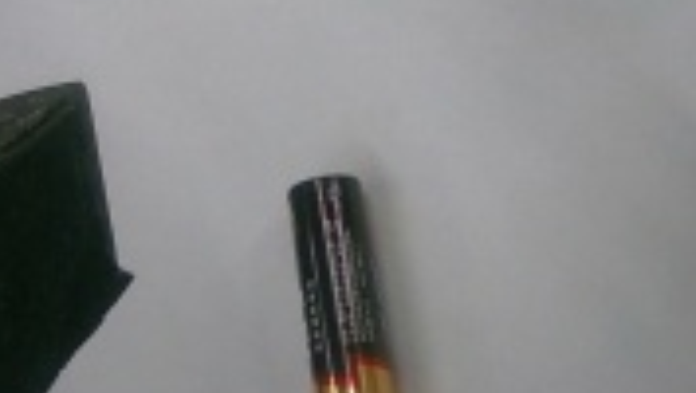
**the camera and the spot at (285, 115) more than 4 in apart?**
Yes.

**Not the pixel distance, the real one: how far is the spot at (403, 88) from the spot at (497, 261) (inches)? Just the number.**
1.6

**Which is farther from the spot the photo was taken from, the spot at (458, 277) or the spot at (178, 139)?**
spot at (178, 139)

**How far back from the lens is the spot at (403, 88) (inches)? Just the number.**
6.8

